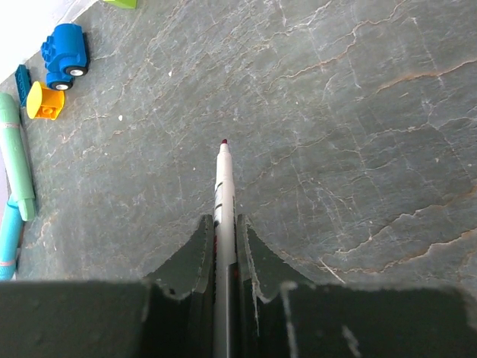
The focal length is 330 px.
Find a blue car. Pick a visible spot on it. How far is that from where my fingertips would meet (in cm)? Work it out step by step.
Where the fingertips would meet: at (228, 221), depth ≈ 14.9 cm
Blue car: at (63, 51), depth ≈ 39.5 cm
Forward = object depth − fingertip depth = 39.5 − 14.9 = 24.6 cm
Right of the fingertips ≈ -20.2 cm
Down from the fingertips ≈ -17.8 cm
Distance = √(forward² + right² + down²) = √(24.6² + (-20.2)² + (-17.8)²) = 36.5 cm
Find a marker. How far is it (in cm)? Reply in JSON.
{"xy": [224, 184], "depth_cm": 15.6}
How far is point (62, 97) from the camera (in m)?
0.475
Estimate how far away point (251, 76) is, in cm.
25.4
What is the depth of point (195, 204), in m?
0.306
